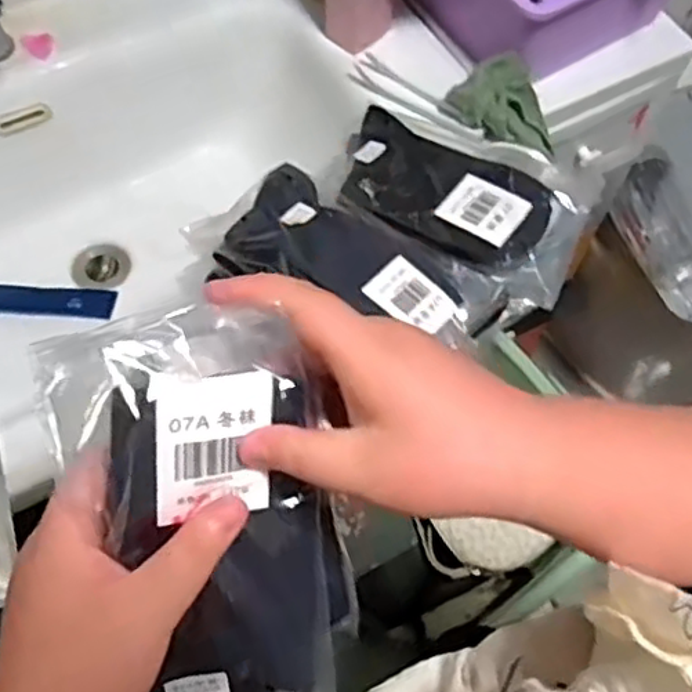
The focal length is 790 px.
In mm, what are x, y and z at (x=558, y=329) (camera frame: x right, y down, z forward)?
(405, -33, 1480)

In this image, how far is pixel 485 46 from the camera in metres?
0.758

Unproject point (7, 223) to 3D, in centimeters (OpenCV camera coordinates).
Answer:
(-34.9, -12.8, 81.7)

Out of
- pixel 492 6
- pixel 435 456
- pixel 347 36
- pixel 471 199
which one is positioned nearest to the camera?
pixel 435 456

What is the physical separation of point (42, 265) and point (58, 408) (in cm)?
58.2

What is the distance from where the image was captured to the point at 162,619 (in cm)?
29.7

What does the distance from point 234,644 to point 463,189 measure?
1.190 feet

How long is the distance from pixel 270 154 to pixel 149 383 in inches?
23.49

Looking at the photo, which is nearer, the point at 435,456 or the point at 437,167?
the point at 435,456

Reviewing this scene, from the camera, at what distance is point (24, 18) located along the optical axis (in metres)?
0.770

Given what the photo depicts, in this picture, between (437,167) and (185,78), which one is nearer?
(437,167)

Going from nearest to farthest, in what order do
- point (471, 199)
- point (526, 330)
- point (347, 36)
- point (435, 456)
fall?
point (435, 456) → point (471, 199) → point (347, 36) → point (526, 330)

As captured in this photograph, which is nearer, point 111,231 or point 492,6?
point 492,6

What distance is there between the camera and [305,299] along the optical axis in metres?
0.297

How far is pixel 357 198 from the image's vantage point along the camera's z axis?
588mm

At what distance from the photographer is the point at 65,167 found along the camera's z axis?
2.689 feet

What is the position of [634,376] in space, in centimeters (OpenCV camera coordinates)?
(53.4, 5.5, 143.9)

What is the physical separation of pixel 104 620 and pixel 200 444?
0.069 m

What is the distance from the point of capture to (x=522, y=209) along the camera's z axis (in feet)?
1.808

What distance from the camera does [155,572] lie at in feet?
0.974

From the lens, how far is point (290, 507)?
1.082 ft

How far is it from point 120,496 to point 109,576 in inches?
1.14

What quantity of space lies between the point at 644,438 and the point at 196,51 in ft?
2.202
